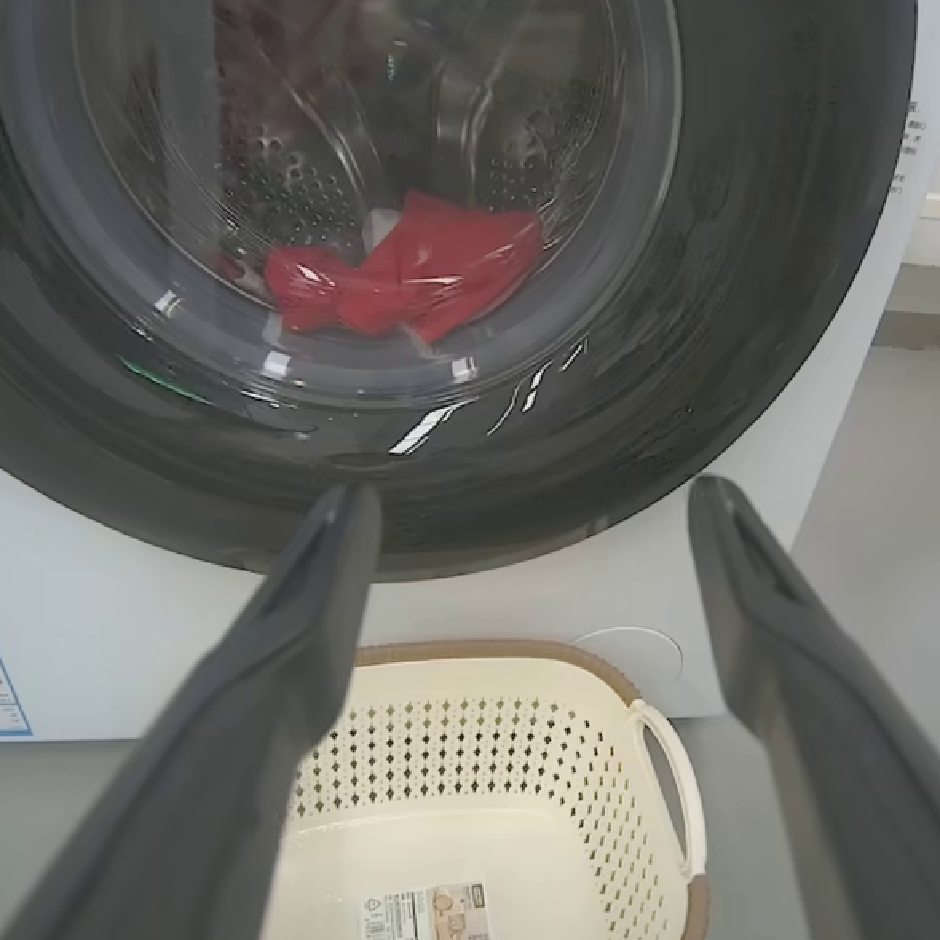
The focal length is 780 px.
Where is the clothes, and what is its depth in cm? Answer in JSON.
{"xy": [412, 275], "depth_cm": 47.9}
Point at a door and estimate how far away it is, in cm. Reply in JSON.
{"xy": [797, 128], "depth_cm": 38.5}
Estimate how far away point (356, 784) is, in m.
0.56
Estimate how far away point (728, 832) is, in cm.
59.8
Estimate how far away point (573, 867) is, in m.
0.55
